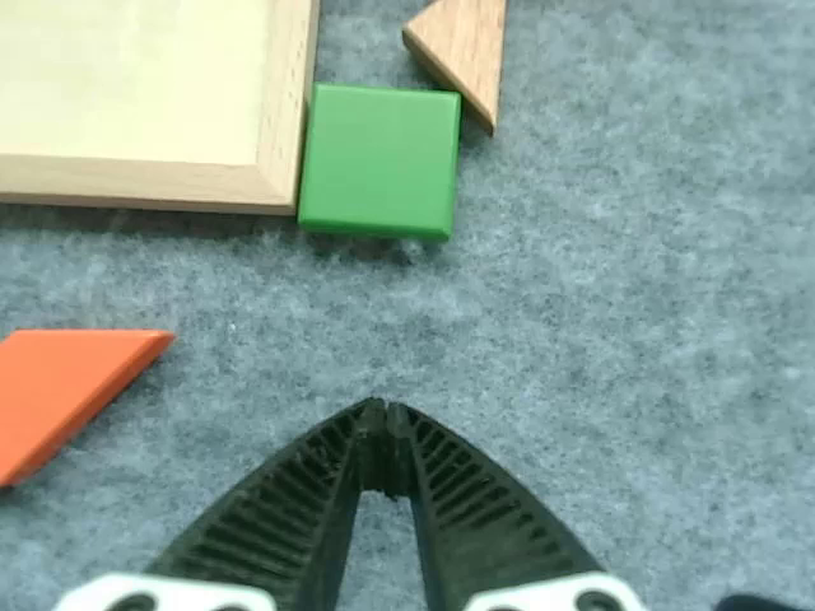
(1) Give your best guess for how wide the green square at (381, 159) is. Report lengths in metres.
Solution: Roughly 0.035 metres.
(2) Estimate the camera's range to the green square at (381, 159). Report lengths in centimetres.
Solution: Roughly 13.2 centimetres.
